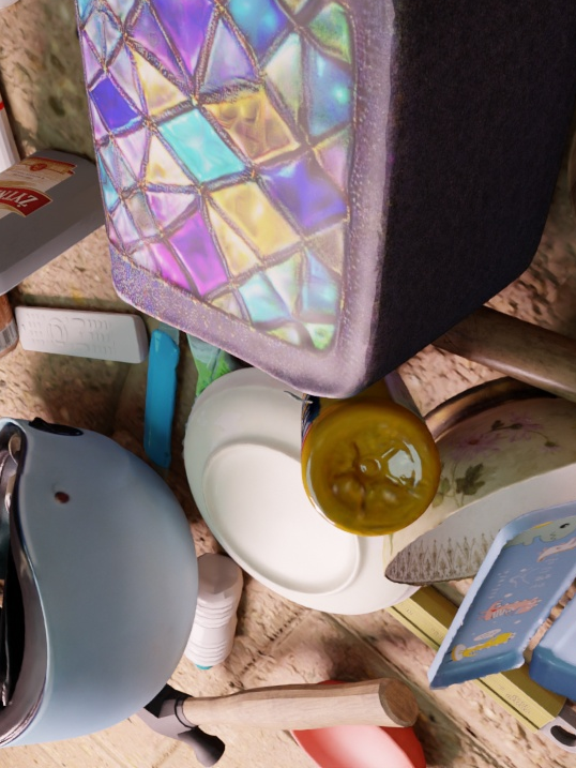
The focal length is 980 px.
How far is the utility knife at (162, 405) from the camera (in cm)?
67.0
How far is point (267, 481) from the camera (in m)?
0.594
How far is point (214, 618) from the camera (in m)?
0.771
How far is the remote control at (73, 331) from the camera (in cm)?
69.9
